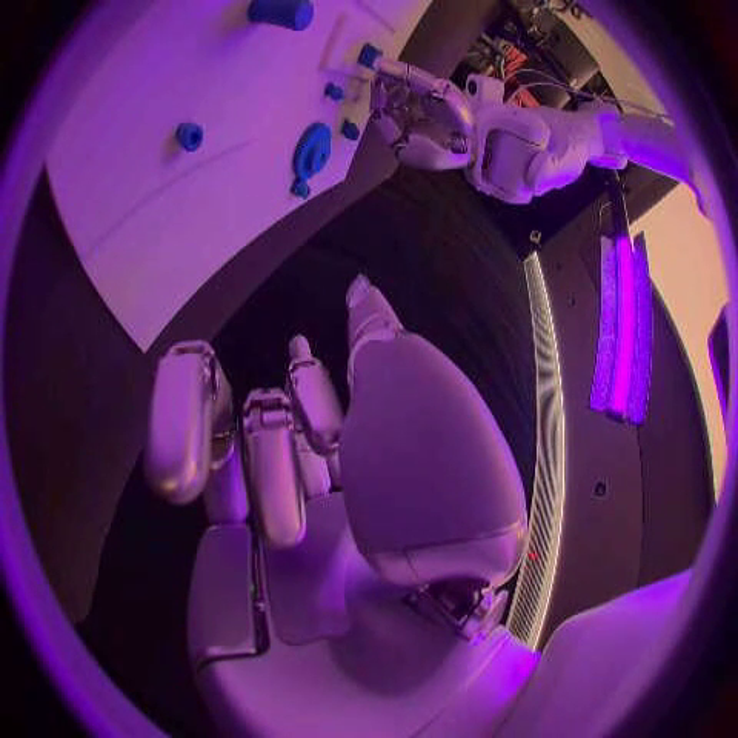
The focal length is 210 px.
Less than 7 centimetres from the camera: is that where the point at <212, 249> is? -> No.
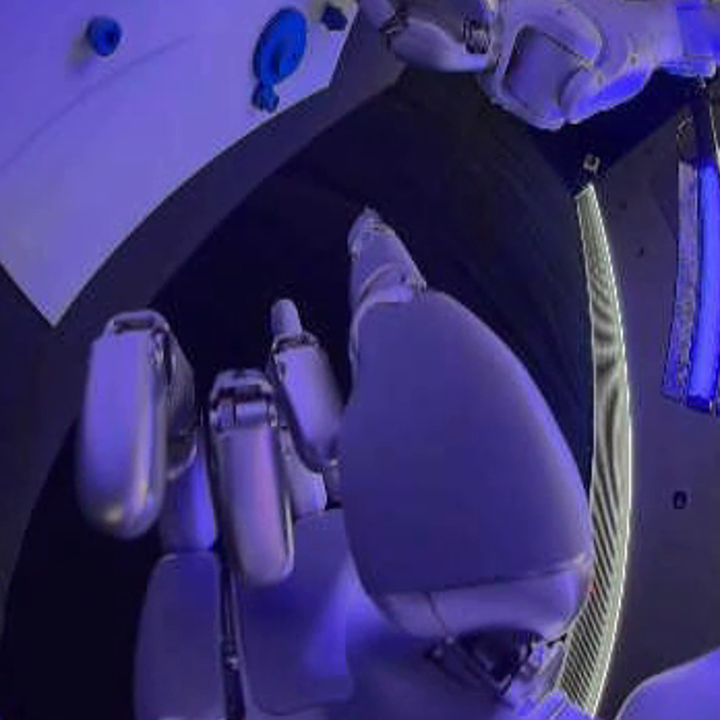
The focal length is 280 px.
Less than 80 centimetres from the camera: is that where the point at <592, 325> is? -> No.
